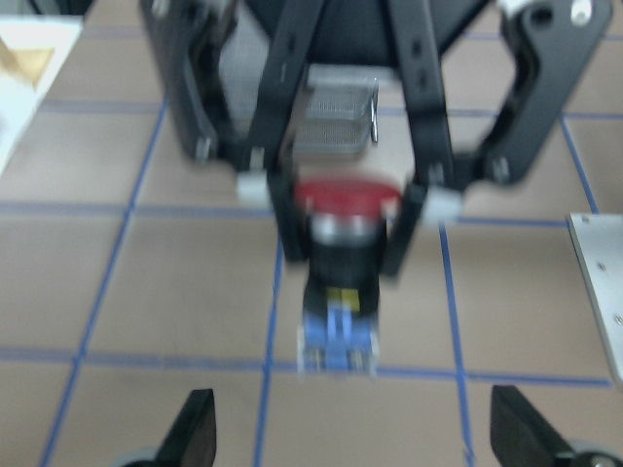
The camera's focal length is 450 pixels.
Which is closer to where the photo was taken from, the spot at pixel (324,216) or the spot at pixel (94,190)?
The spot at pixel (324,216).

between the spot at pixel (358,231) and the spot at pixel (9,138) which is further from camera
The spot at pixel (9,138).

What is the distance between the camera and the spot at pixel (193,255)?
0.649 m.

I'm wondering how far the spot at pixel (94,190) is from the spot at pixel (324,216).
0.623 m.

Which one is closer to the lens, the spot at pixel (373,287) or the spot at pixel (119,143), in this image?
The spot at pixel (373,287).

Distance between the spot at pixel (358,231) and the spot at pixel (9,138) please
0.807 m.

